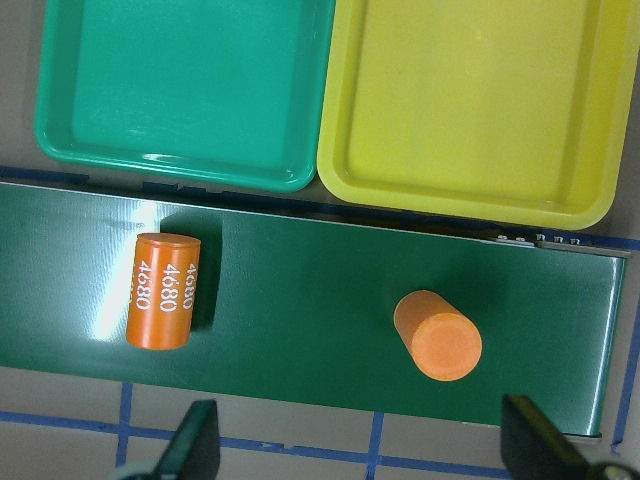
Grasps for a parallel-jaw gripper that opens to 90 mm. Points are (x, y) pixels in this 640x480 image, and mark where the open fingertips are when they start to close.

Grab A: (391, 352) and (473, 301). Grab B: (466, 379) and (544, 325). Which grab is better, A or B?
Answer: A

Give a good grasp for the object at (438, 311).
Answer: [[398, 361], [474, 304]]

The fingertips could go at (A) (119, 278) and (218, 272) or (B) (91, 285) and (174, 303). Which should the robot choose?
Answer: A

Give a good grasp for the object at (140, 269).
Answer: [[125, 281], [208, 295]]

